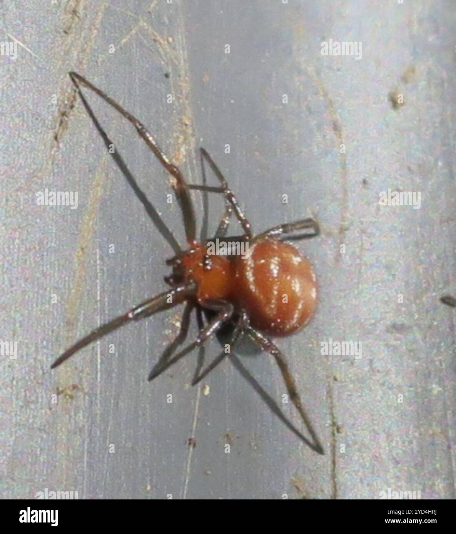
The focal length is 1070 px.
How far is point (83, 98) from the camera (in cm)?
3.5
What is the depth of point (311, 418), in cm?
3.7
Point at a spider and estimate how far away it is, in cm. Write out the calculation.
Pixel: (222, 277)
Endpoints: (72, 72), (321, 454)
Size in pixels = sqrt((321 - 72)^2 + (454 - 72)^2) = 456 px
Real size: about 1.5 cm
Distance = focal length * real size / size in pixels = 1070 * 1.5 / 456 = 3.5 cm
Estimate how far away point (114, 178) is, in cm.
3.5
